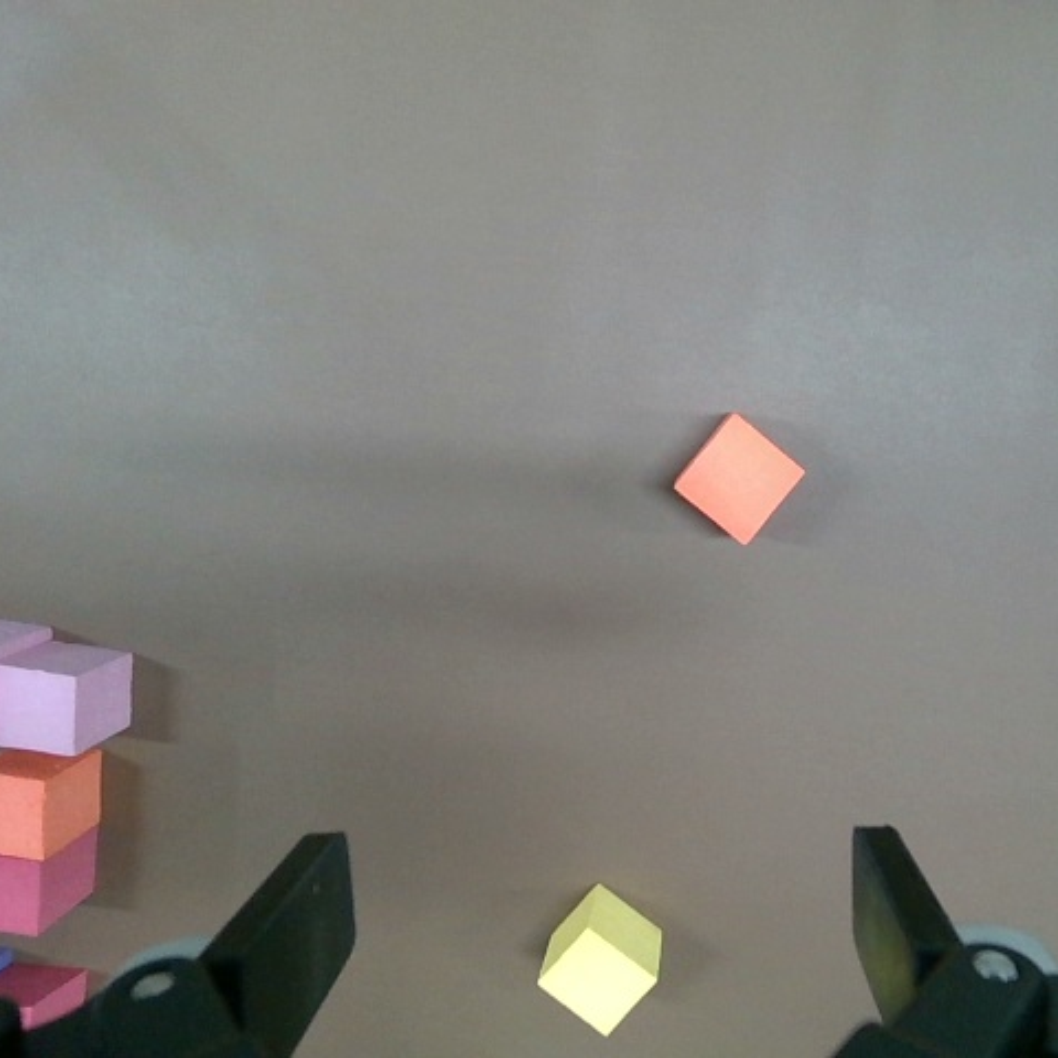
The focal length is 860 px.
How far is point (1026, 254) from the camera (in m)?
0.568
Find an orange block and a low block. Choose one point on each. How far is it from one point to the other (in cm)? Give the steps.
Orange block: at (29, 803), depth ~ 59.8 cm
Low block: at (602, 953), depth ~ 60.1 cm
Offset across the image ~ 41.9 cm
Depth offset = 60.1 - 59.8 = 0.3 cm
Straight-line distance = sqrt(offset across the image**2 + depth offset**2) = sqrt(41.9**2 + 0.3**2) = 41.9 cm
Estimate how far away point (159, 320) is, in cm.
60.5
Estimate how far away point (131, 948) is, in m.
0.682
